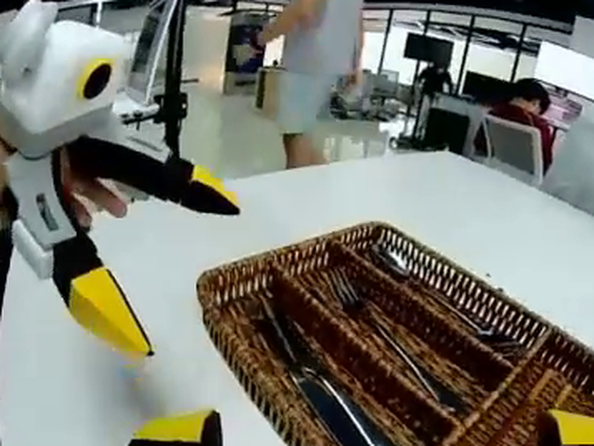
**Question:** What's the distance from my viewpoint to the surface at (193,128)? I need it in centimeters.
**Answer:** Approximately 425.5 cm.

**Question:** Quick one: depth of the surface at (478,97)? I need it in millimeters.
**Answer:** It's about 3962 mm away.

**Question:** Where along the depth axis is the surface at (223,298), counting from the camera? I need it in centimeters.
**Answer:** Its depth is about 35.5 cm.

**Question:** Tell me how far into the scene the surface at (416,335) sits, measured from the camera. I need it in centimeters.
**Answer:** Close to 32.0 cm.

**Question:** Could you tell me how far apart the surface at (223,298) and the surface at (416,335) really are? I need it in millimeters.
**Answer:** roughly 201 mm

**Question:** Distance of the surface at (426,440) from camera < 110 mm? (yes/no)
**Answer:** no

